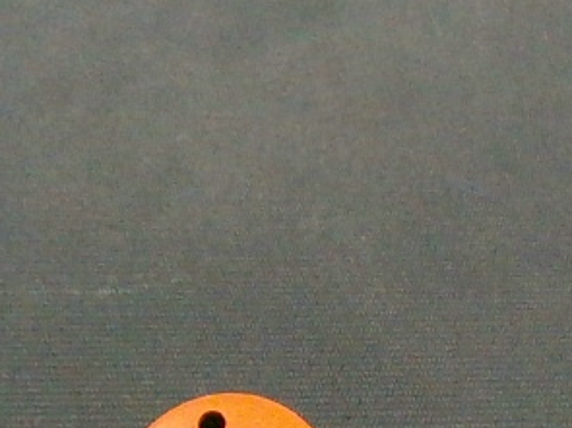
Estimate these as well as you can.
What's the camera's distance to the spot at (280, 78)? Measure in millimeters.
353
How much more depth does the spot at (410, 49) have than the spot at (400, 252)? Measure in millimeters.
88
Verify: the spot at (433, 291) has smaller depth from the camera than the spot at (49, 35).
yes
Which object has the greater depth, the spot at (563, 219) or the spot at (340, 31)?
spot at (340, 31)
Roughly how far is the spot at (410, 49) from the spot at (563, 219) in the actual scene? Measure in millimeters.
121
Say how far the spot at (49, 35) is from the spot at (340, 31). Measure in millimeters.
136
Measure the straight-line distance from the spot at (280, 78) to the spot at (400, 252). Measure in millimeters.
113
